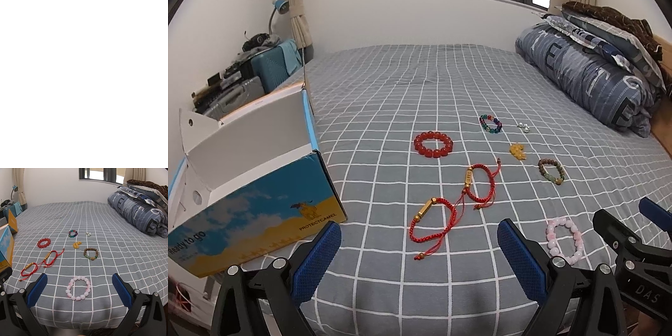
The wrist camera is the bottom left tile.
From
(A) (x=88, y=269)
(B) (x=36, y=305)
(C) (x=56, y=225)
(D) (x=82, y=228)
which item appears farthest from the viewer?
(C) (x=56, y=225)

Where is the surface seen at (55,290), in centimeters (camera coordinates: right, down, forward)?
(-7.7, 10.5, 18.9)

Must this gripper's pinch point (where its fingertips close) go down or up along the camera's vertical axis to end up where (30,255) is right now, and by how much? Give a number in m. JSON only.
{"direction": "up", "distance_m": 0.023}

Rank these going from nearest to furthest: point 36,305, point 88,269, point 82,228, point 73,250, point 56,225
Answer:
point 36,305 → point 88,269 → point 73,250 → point 82,228 → point 56,225

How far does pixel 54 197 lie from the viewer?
99.1 centimetres

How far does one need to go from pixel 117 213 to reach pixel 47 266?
3.175 ft

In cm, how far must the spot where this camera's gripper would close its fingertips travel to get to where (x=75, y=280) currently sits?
10.2

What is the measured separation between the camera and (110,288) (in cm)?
20.0

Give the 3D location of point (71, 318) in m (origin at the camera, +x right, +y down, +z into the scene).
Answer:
(-0.028, 0.156, 0.135)

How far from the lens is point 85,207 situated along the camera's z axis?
90.5cm

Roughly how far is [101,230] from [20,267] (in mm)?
467

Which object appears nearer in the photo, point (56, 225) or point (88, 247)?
point (88, 247)

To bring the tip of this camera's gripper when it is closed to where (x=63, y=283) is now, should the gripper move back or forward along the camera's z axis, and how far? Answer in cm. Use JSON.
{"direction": "forward", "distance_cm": 7.9}

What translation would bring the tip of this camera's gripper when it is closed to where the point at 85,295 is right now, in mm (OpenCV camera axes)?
(8, 71, 51)

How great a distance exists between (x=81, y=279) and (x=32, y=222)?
0.729 m

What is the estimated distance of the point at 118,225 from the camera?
0.572 metres

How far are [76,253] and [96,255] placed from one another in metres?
0.077

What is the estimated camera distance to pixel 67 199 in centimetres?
104.2

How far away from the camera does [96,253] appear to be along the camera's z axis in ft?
1.008

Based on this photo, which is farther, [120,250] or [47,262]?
[120,250]

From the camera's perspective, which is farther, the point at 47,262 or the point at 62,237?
the point at 62,237

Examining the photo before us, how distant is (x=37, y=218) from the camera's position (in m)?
0.710

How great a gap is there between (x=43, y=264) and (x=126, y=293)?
10.58 inches

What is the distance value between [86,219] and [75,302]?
0.633 metres

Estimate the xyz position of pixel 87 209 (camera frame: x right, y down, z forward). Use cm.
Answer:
(4.9, -52.2, 87.6)

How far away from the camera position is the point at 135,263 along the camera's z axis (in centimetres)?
27.2

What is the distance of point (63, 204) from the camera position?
0.992 metres
